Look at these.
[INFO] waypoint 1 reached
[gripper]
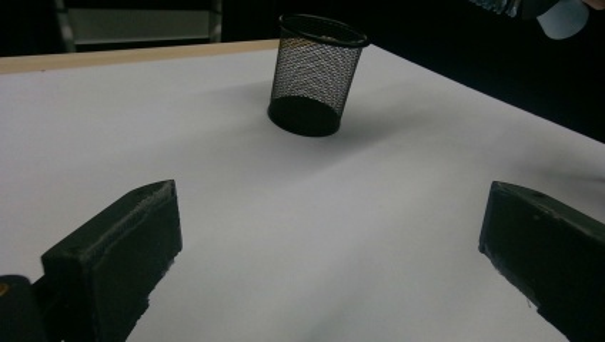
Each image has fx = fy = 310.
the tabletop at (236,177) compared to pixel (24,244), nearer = pixel (24,244)
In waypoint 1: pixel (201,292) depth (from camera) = 16.9 centimeters
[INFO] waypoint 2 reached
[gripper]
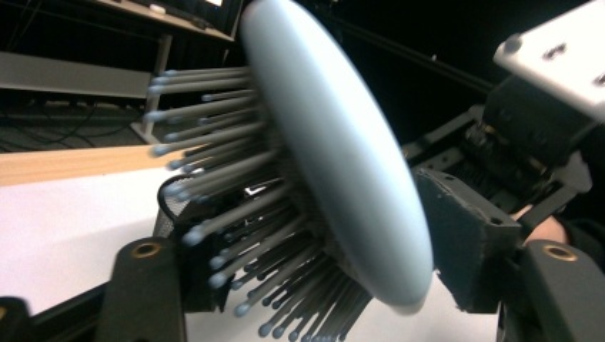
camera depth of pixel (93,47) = 145.2 centimeters
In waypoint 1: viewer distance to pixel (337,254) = 20.9 centimeters
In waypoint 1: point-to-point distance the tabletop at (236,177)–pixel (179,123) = 9.2 centimeters
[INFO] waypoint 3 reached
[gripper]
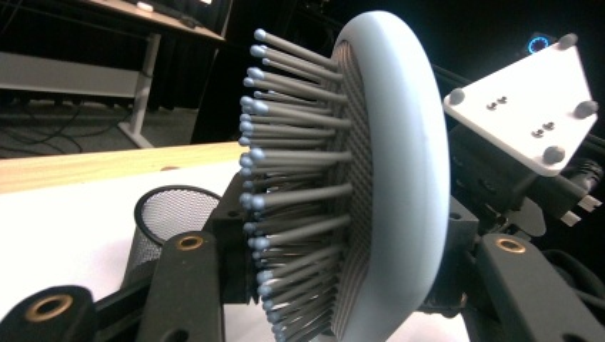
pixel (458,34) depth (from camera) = 113.0 centimeters
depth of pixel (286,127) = 7.7 centimeters
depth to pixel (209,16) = 179.9 centimeters
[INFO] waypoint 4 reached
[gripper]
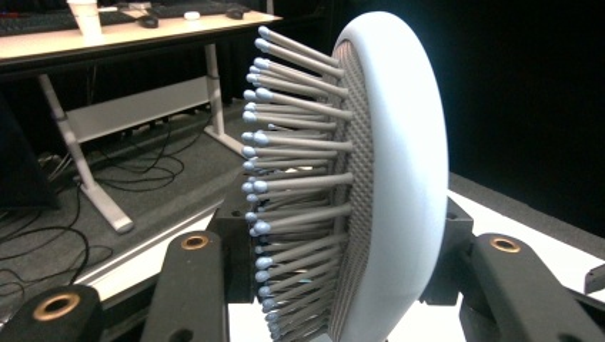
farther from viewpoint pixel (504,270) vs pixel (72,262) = pixel (72,262)
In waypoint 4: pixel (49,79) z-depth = 113.6 centimeters
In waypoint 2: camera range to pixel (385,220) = 7.9 centimeters
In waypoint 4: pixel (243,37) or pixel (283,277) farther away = pixel (243,37)
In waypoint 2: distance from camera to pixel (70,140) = 150.0 centimeters
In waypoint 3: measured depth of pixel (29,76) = 129.1 centimeters
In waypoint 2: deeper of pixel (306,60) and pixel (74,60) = pixel (74,60)
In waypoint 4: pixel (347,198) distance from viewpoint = 7.2 centimeters
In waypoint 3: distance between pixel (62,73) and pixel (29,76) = 11.6 centimeters
